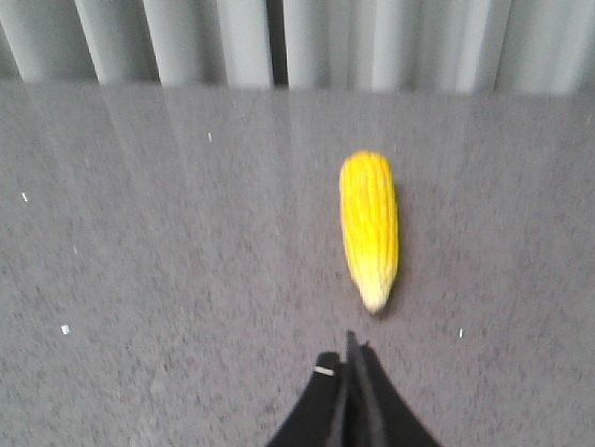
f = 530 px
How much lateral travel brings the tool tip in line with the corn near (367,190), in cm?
Right 1.9 cm.

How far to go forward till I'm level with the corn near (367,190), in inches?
13.8 in.

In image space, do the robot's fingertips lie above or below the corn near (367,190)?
Below.

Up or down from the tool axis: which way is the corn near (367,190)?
Down.

